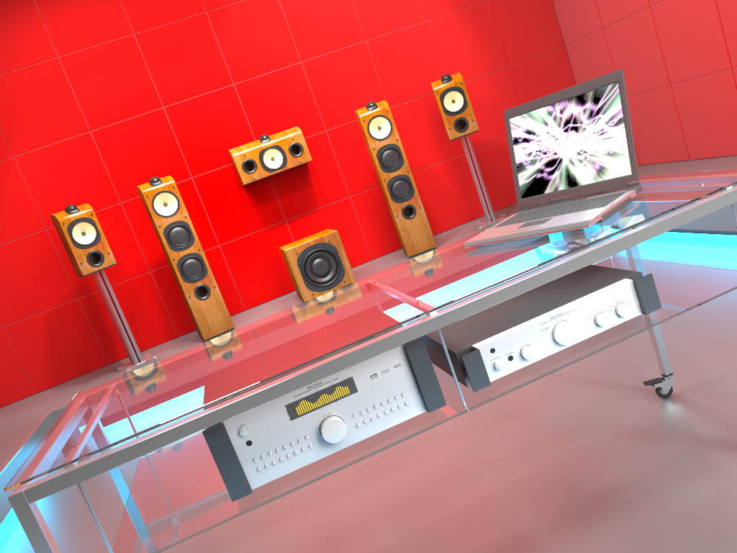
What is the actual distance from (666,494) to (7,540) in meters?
2.58

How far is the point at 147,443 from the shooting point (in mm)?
1068

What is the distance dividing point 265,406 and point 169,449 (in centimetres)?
56

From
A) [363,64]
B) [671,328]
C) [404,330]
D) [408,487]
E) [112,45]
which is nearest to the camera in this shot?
[404,330]

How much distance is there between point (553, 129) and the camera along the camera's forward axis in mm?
1627

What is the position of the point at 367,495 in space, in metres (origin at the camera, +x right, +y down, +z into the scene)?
(0.00, 0.69, 2.00)

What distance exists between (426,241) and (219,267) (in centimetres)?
147

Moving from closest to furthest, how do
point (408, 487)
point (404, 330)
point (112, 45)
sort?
point (404, 330) → point (408, 487) → point (112, 45)

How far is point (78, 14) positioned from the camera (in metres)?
4.13

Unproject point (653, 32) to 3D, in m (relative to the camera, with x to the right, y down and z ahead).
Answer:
(1.80, -1.54, 4.03)

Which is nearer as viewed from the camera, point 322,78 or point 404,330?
point 404,330

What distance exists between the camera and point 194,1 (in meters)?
4.29

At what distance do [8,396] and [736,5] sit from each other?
16.4 feet

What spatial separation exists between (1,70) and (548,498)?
13.6 feet

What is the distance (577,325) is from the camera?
1283mm

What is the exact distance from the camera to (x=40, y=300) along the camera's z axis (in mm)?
4254

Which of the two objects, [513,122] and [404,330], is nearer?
[404,330]

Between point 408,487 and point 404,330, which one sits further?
point 408,487

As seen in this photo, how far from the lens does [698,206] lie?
4.16 ft

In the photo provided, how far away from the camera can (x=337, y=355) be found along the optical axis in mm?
1145

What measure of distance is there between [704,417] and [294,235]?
3.26m

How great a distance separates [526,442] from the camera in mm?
1977

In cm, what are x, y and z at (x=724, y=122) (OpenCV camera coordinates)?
(210, -91, 377)
